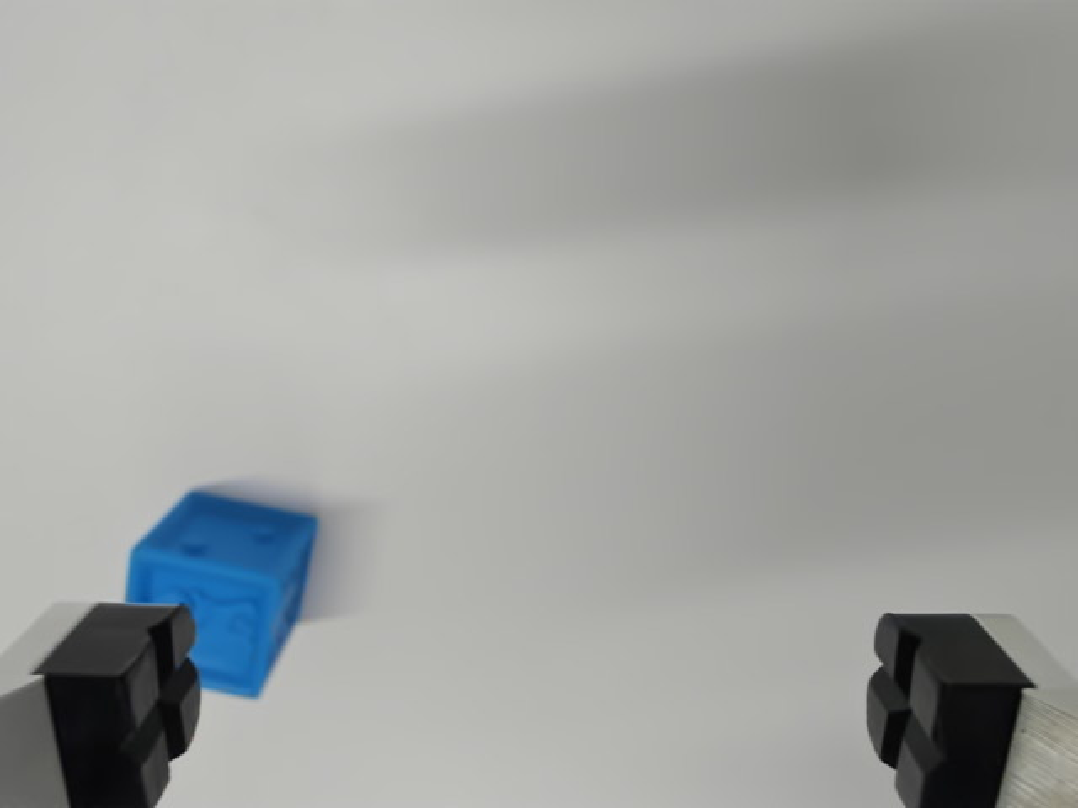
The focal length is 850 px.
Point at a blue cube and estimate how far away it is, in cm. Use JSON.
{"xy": [223, 556], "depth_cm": 31.8}
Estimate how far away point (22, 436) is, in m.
0.348
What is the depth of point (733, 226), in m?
0.322
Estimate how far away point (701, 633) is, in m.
0.376
